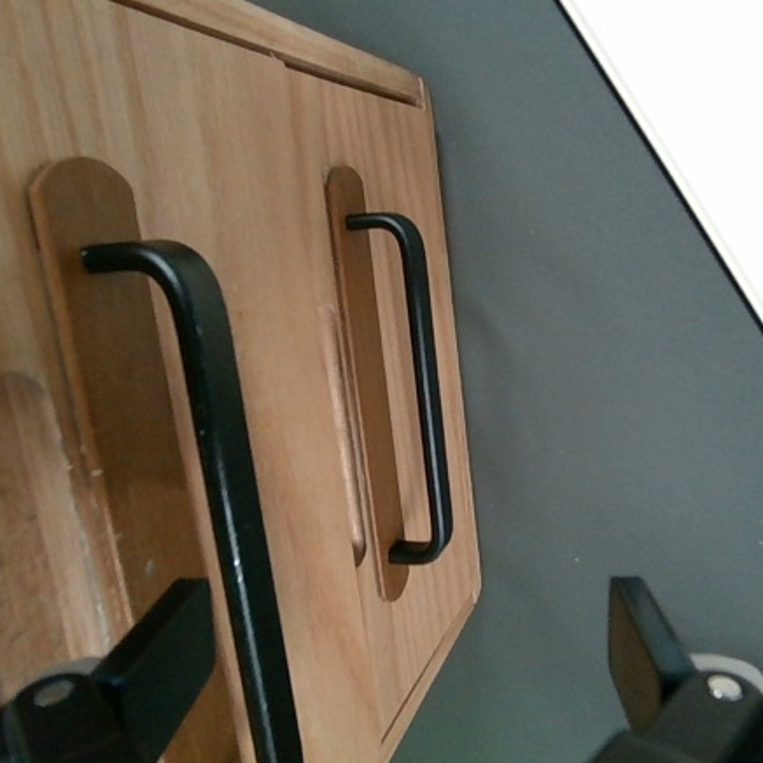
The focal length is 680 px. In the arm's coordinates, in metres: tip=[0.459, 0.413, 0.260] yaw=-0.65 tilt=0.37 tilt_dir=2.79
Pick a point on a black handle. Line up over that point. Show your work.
Black handle: pixel (179, 270)
Where the gripper would land: (589, 343)
Offset right in the image ≈ -0.056 m
Offset up in the image ≈ 0.073 m
Image right, in the arm's axes = (cos(yaw), sin(yaw)) = (cos(-0.65), sin(-0.65)) = (0.796, -0.605)
Image up, in the arm's axes = (-sin(yaw), cos(yaw)) = (0.605, 0.796)
Move = offset right × image right + offset up × image up = -0.056 × (0.796, -0.605) + 0.073 × (0.605, 0.796) = (0.000, 0.092) m
Target = tip + move = (0.459, 0.413) + (0.000, 0.092) = (0.459, 0.505) m
Distance to move = √(0.000² + 0.092²) = 0.092 m
Already lined up (within 0.02 m)? 0.092 ≥ 0.02, so no
